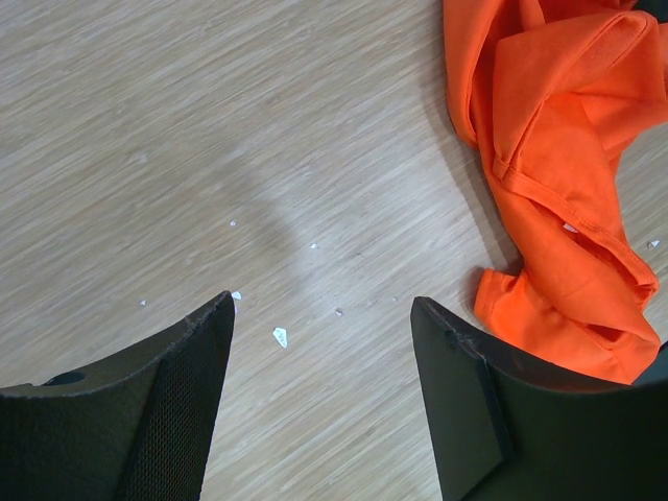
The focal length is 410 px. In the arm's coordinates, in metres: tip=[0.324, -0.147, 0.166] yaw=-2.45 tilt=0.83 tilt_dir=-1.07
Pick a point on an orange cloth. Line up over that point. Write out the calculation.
Orange cloth: pixel (557, 82)
Spot straight below the gripper: (284, 264)
Error right in the picture ≈ 0.160 m
Error up in the picture ≈ 0.117 m
Picture right, in the arm's axes = (cos(yaw), sin(yaw)) = (cos(-2.45), sin(-2.45)) = (-0.770, -0.638)
Picture up, in the arm's axes = (-sin(yaw), cos(yaw)) = (0.638, -0.770)
Move = error right × picture right + error up × picture up = 0.160 × (-0.770, -0.638) + 0.117 × (0.638, -0.770) = (-0.049, -0.192) m
Goal = tip + move = (0.324, -0.147) + (-0.049, -0.192) = (0.275, -0.339) m
Distance to move = √((-0.049)² + (-0.192)²) = 0.198 m
Lined up before the move (within 0.02 m)? 0.198 ≥ 0.02, so no
